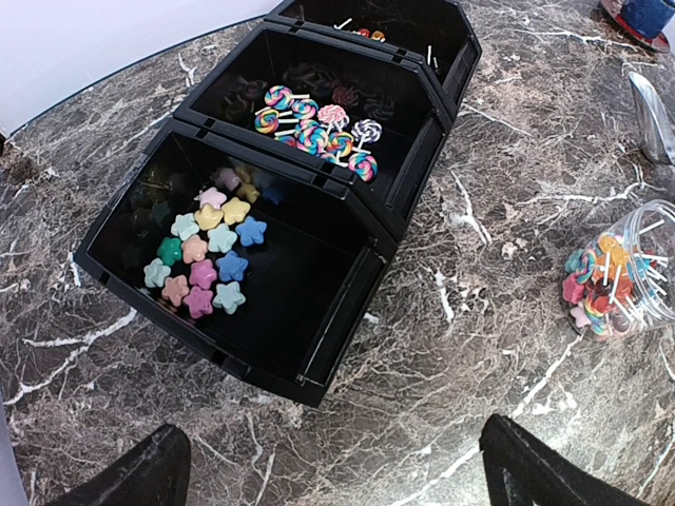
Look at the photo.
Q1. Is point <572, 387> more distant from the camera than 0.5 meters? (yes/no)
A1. No.

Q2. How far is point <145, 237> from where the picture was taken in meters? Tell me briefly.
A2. It's roughly 0.249 meters from the lens.

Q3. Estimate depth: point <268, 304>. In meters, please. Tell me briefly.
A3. 0.259 meters from the camera.

